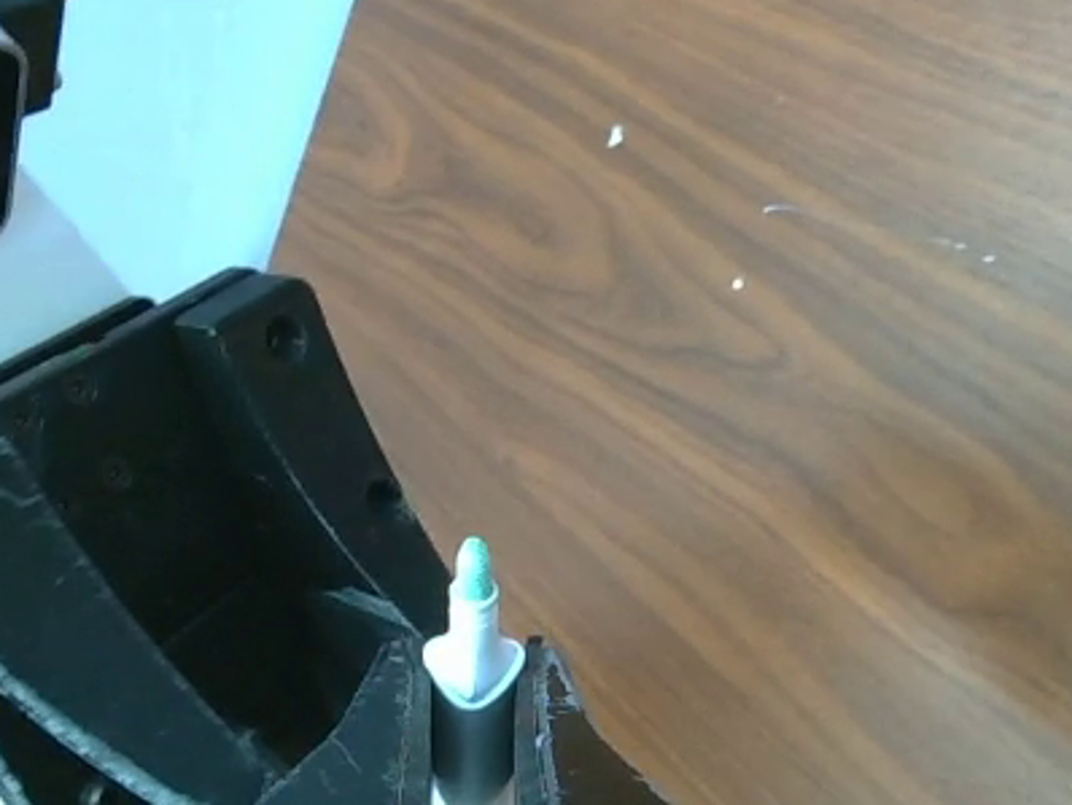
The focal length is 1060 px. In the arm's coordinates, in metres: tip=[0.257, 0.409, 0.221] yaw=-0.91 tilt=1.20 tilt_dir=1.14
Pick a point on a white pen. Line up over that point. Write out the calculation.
White pen: pixel (475, 666)
Spot straight below the gripper: (1070, 651)
Gap right in the picture ~ 0.020 m, ignoring height (the point only appears left of the landing spot because of the viewpoint)
Gap up in the picture ~ 0.000 m
Picture right, in the arm's axes = (cos(yaw), sin(yaw)) = (cos(-0.91), sin(-0.91)) = (0.614, -0.790)
Picture up, in the arm's axes = (-sin(yaw), cos(yaw)) = (0.790, 0.614)
Move = gap right * picture right + gap up * picture up = 0.020 * (0.614, -0.790) + 0.000 * (0.790, 0.614) = (0.012, -0.016) m
Goal = tip + move = (0.257, 0.409) + (0.012, -0.016) = (0.269, 0.393) m
Length of the move = sqrt(0.012**2 + (-0.016)**2) = 0.02000 m
Already lined up (within 0.02 m)? 0.02000 >= 0.02, so no
